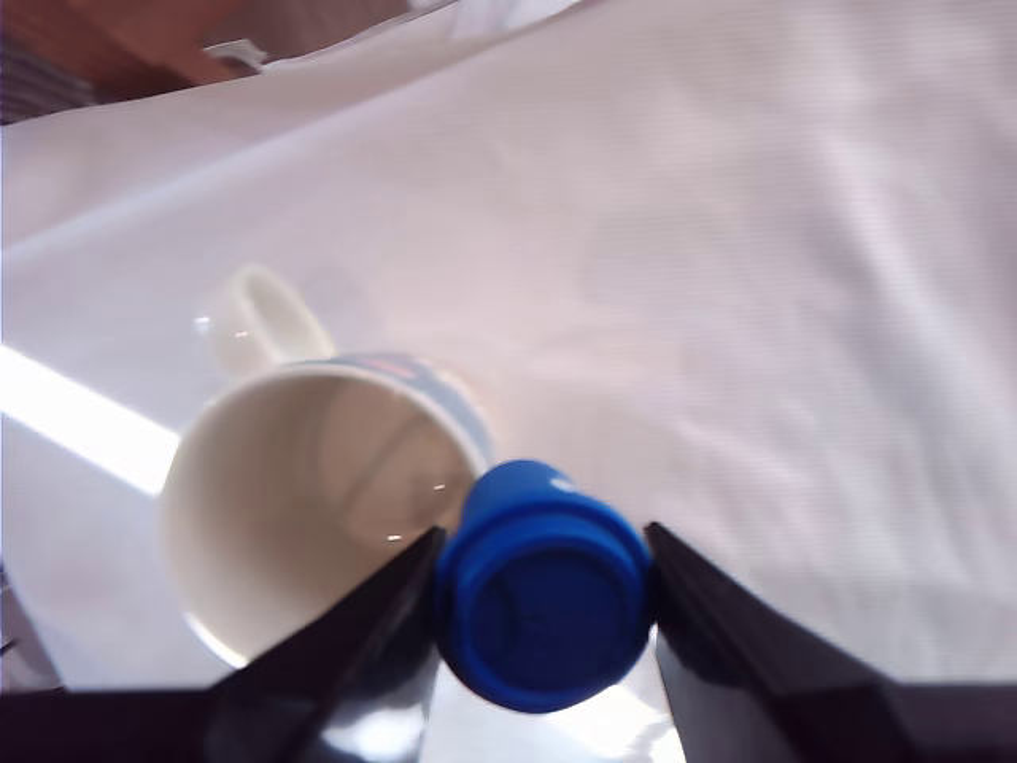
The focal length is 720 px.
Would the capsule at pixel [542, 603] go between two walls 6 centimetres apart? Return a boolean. true
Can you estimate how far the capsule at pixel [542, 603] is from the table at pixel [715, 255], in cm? 16.7 centimetres
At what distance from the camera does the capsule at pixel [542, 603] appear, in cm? 10.4 centimetres
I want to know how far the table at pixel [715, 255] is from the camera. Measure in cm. 24.0 centimetres
